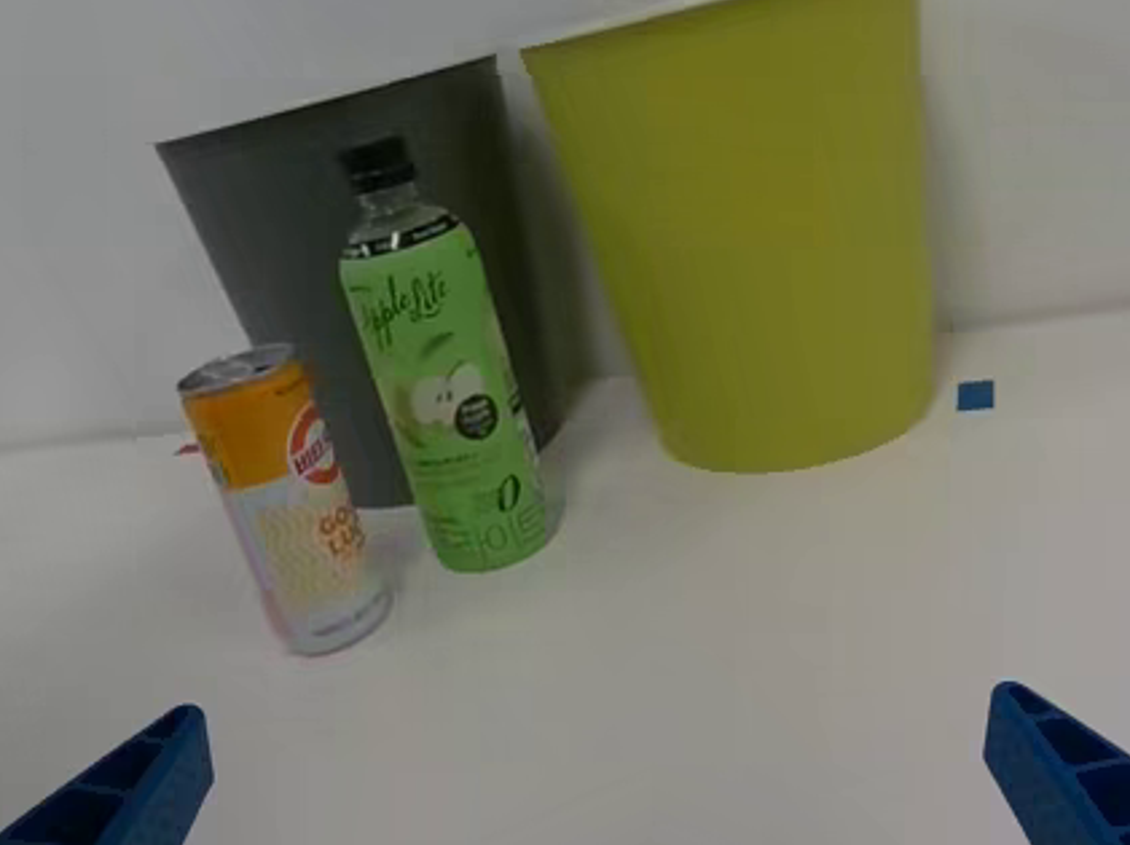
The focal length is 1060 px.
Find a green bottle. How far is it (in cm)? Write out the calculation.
Pixel: (422, 307)
Opposite edges: (369, 145), (509, 565)
Size in pixels = √((509 - 369)² + (565 - 145)²) = 443 px
Physical size ≈ 20.5 cm
Depth = focal length × physical size / size in pixels = 1060 × 20.5 / 443 = 49.1 cm
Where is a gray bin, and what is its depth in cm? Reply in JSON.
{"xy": [275, 213], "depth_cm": 52.7}
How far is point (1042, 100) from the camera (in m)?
0.585
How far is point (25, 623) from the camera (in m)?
0.583
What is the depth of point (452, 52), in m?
0.654
